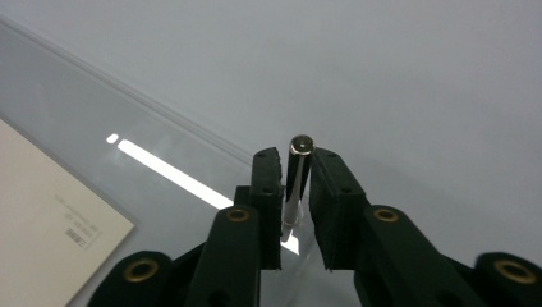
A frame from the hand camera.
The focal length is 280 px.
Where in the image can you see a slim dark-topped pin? (302, 146)
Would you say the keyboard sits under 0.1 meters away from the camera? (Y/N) no keyboard visible
